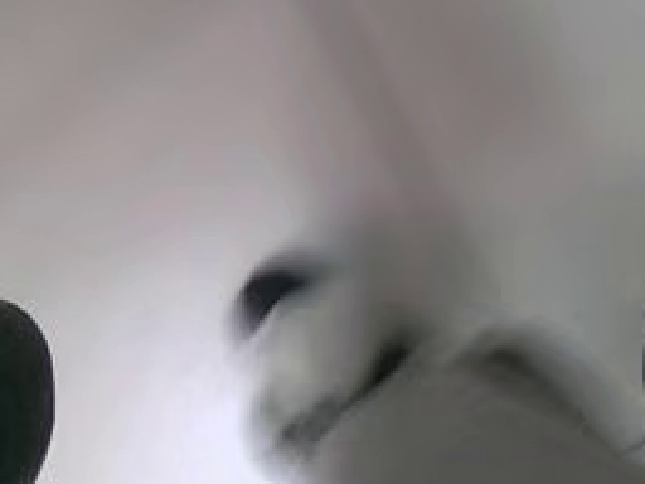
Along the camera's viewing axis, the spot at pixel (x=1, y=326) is 0.09 m out.
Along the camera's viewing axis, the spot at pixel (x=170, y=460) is 0.62 m out.
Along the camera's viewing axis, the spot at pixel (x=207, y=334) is 0.62 m out.
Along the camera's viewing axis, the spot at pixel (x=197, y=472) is 0.62 m out.
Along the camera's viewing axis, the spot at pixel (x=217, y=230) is 0.63 m out.
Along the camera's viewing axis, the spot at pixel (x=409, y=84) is 0.63 m out.
